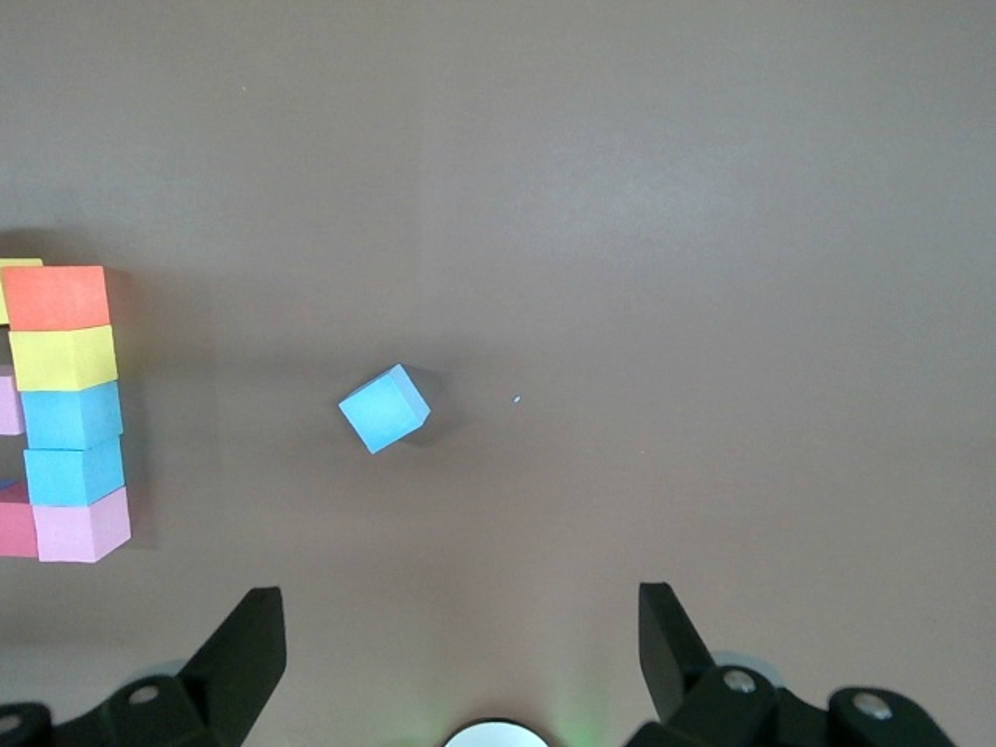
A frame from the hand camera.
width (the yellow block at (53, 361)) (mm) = 57
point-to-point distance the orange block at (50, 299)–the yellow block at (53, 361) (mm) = 61
